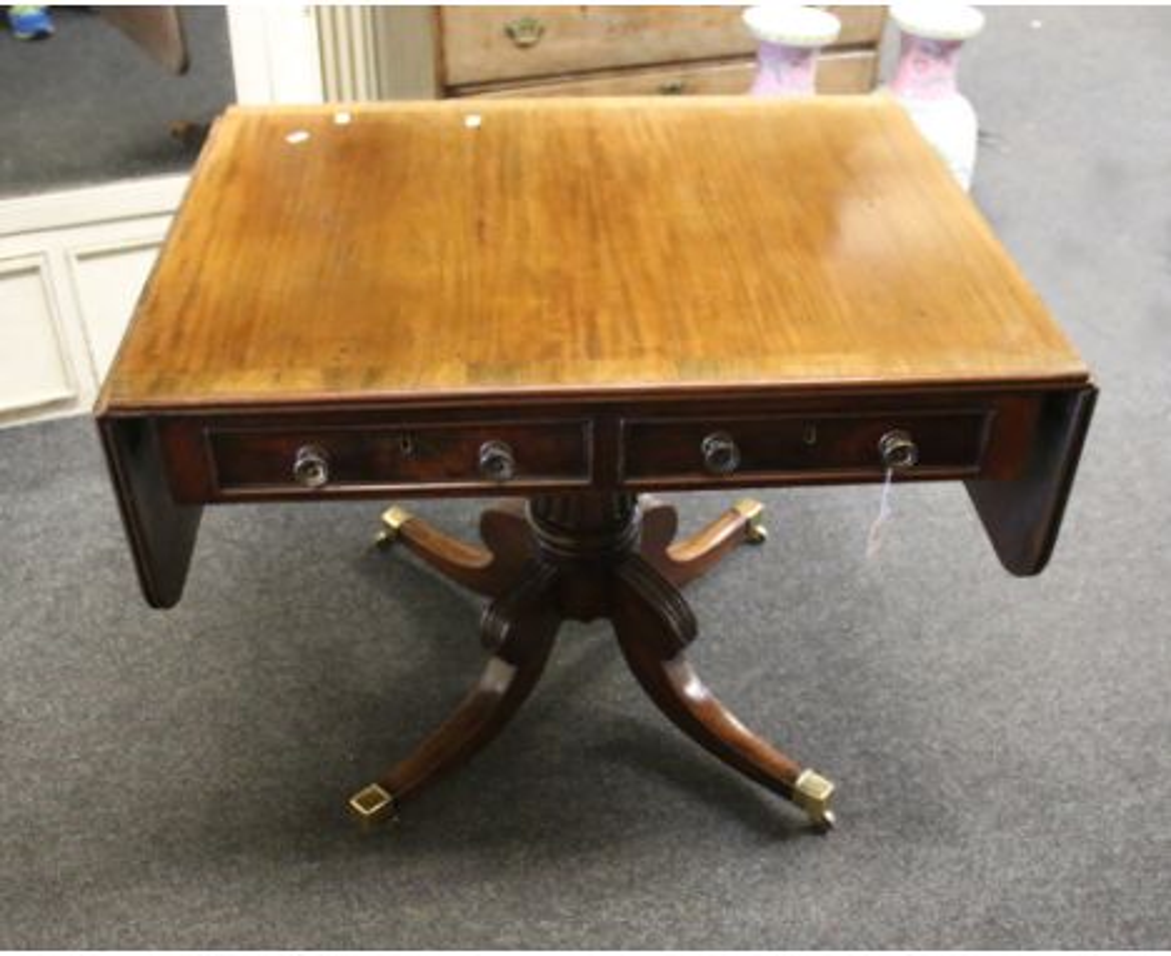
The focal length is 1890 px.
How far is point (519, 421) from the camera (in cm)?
178.7
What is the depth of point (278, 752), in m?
2.337
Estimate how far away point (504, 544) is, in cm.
246.6
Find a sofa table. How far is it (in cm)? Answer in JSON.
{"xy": [586, 361], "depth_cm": 176.8}
